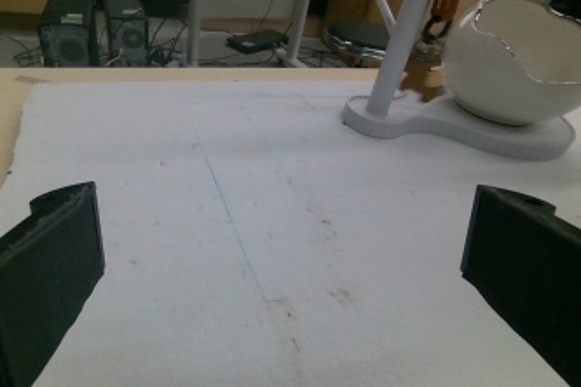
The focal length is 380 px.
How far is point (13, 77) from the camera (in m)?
0.386
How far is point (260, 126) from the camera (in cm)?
33.2
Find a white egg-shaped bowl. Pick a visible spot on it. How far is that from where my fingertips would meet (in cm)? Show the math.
Where the fingertips would meet: at (276, 202), depth ≈ 11.4 cm
White egg-shaped bowl: at (494, 60), depth ≈ 32.7 cm
Forward = object depth − fingertip depth = 32.7 − 11.4 = 21.3 cm
Right of the fingertips ≈ 20.8 cm
Down from the fingertips ≈ -11.0 cm
Distance = √(forward² + right² + down²) = √(21.3² + 20.8² + (-11.0)²) = 31.7 cm
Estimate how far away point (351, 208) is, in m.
0.260
